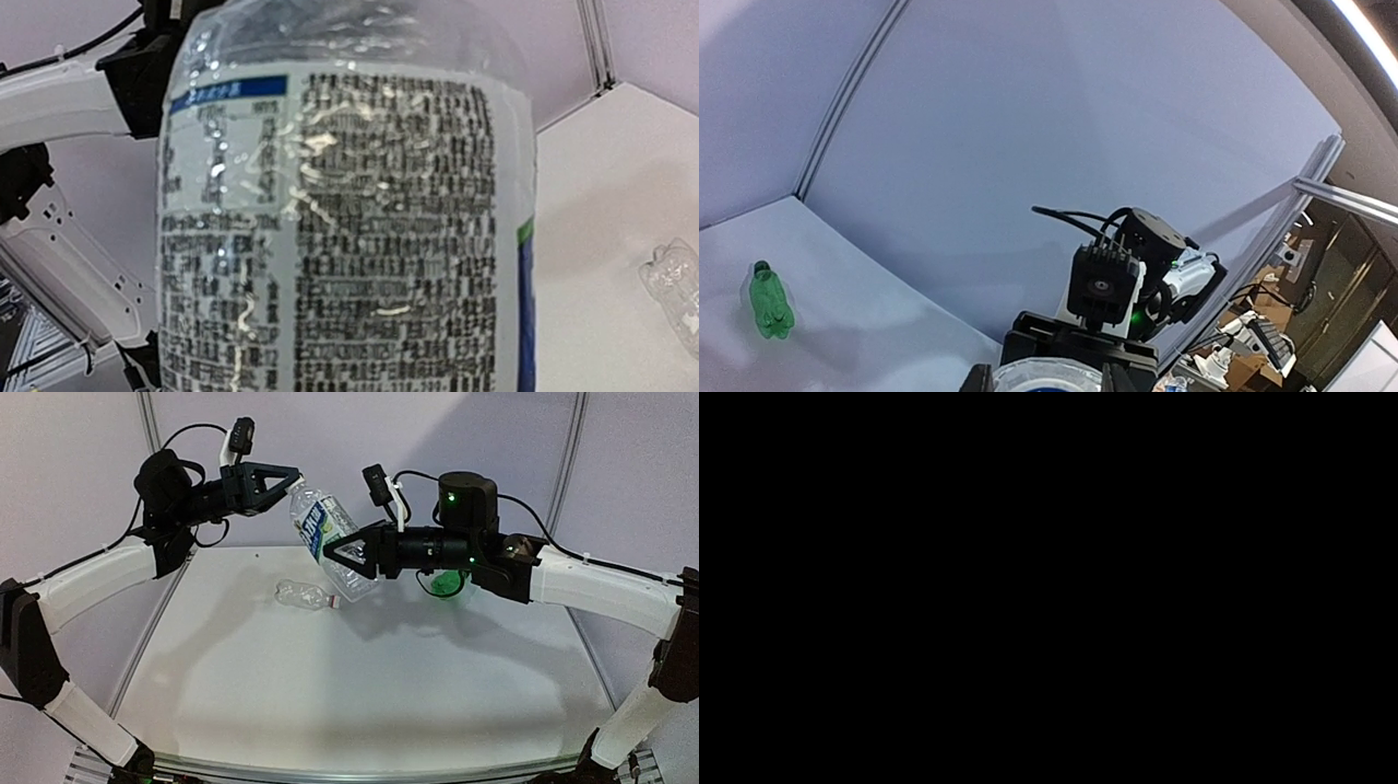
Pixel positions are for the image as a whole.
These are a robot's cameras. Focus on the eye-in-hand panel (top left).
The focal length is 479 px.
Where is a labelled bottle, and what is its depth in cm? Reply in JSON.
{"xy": [340, 255], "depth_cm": 5.5}
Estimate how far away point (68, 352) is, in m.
0.763
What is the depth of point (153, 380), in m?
0.468
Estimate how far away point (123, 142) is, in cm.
62.2
